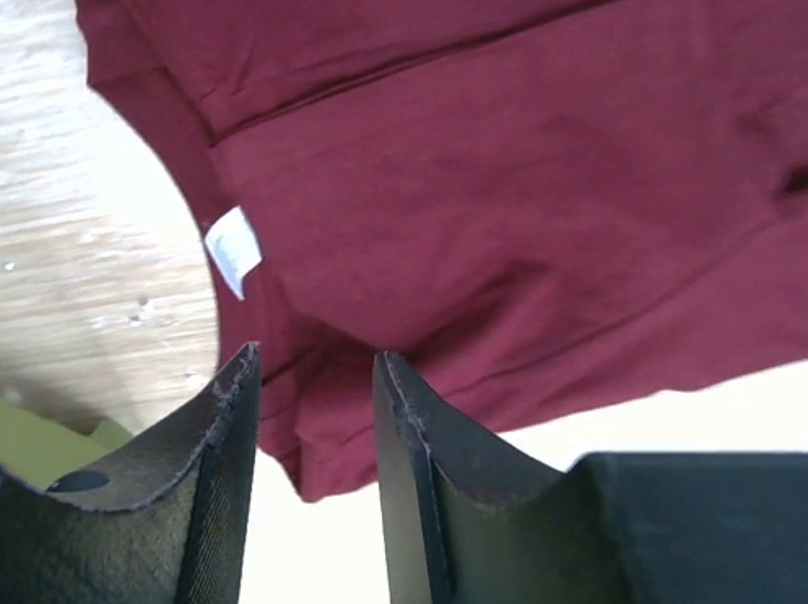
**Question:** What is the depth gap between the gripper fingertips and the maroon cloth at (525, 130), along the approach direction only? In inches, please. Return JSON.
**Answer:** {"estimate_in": 4.7}

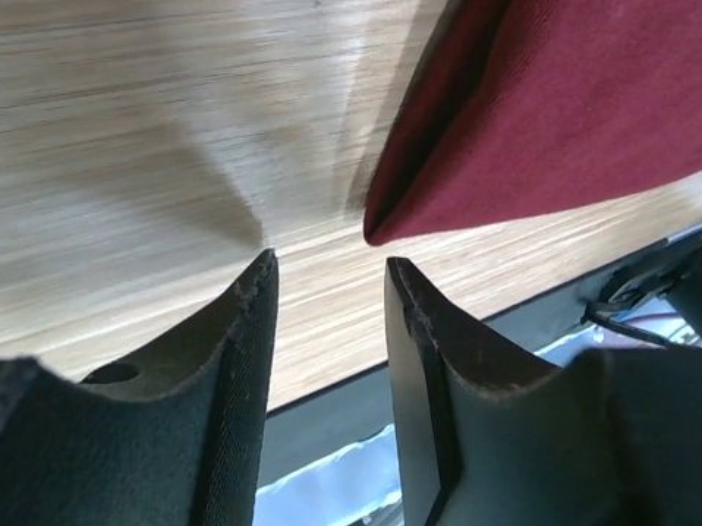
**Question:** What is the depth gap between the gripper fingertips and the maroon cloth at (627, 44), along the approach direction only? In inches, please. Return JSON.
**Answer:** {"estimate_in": 1.7}

